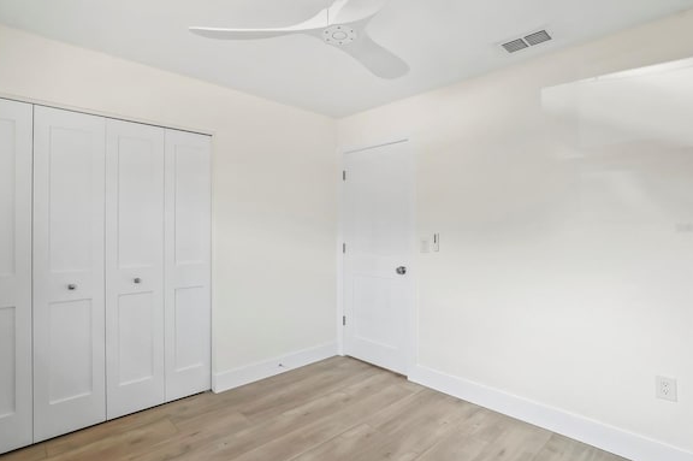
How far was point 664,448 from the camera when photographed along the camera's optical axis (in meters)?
2.04

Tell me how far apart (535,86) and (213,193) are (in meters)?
2.50

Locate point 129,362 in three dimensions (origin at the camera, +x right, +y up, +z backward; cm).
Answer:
(-153, -93, -248)

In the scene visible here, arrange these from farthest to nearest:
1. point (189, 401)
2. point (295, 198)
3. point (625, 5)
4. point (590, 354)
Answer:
point (295, 198), point (189, 401), point (590, 354), point (625, 5)

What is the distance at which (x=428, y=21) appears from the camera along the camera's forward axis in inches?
80.3

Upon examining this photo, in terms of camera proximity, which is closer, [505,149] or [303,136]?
[505,149]

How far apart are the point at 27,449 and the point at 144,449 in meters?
0.69

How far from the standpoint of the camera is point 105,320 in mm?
2379

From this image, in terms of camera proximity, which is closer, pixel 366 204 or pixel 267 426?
pixel 267 426

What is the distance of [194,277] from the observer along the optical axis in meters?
2.80

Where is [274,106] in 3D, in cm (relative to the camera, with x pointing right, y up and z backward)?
(-67, 115, -330)

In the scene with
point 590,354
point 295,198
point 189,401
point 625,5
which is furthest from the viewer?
point 295,198

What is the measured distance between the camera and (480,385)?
9.03 ft

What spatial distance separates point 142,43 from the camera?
7.29 feet

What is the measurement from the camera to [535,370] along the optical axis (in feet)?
8.21

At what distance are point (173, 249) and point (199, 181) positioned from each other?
0.57 meters

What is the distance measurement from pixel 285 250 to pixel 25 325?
6.26 ft

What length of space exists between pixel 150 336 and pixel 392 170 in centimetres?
242

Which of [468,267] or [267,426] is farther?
[468,267]

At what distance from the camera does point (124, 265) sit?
245cm

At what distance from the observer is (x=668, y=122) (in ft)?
6.72

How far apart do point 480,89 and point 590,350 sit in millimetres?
1939

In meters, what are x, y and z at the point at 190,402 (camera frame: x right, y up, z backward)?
(-1.18, -1.30, -2.69)
